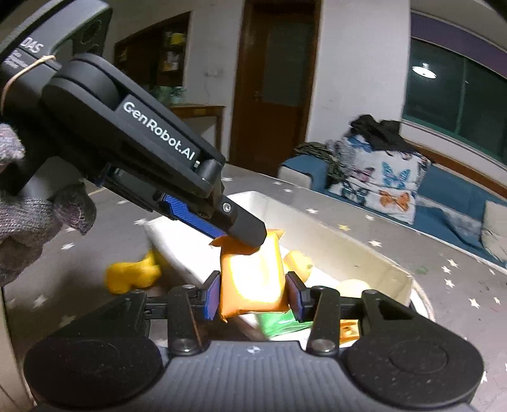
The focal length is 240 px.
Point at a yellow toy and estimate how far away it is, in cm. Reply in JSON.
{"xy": [124, 276], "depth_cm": 23.6}
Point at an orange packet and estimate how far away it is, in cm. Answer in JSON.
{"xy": [252, 273], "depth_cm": 13.0}
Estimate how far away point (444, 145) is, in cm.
157.1
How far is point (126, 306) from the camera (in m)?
0.073
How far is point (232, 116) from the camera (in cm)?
227.7
